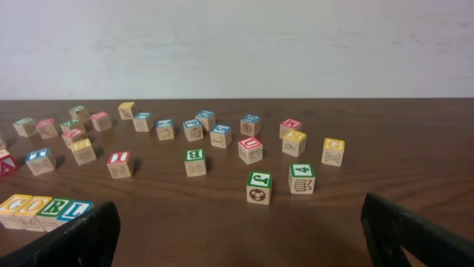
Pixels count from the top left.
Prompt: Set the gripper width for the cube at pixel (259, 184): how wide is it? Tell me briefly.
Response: The span of the cube at pixel (259, 184) from edge to edge is 0.032 m.

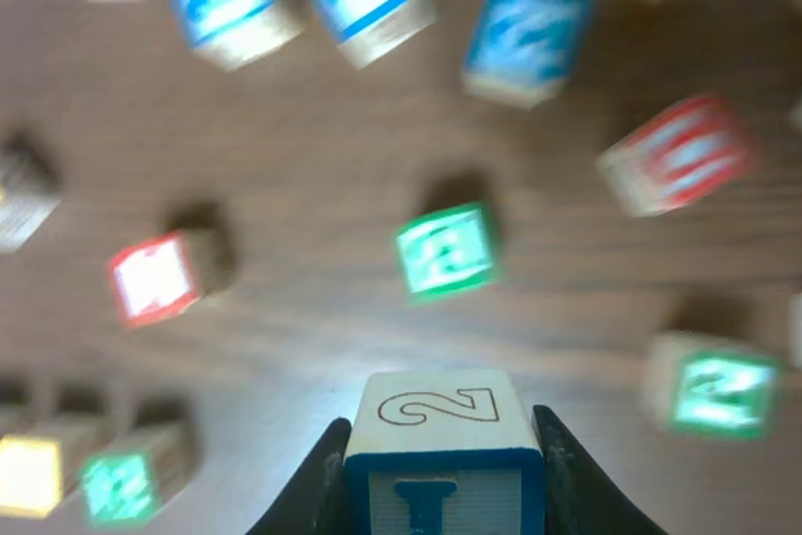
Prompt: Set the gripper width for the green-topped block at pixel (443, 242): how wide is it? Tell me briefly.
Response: The span of the green-topped block at pixel (443, 242) from edge to edge is 0.034 m.

